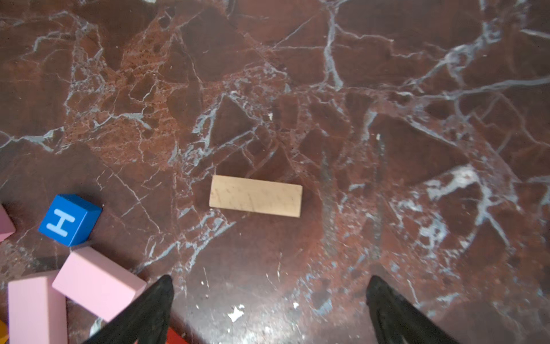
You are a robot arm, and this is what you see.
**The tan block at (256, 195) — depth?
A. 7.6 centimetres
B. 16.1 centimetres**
B. 16.1 centimetres

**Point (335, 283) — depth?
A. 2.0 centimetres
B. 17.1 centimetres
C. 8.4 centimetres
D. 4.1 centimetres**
B. 17.1 centimetres

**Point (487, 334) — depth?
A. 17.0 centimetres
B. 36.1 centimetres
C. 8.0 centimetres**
A. 17.0 centimetres

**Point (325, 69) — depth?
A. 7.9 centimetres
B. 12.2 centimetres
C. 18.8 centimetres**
C. 18.8 centimetres

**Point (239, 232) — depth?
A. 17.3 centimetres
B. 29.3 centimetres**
A. 17.3 centimetres

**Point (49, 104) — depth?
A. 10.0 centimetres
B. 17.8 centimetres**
B. 17.8 centimetres

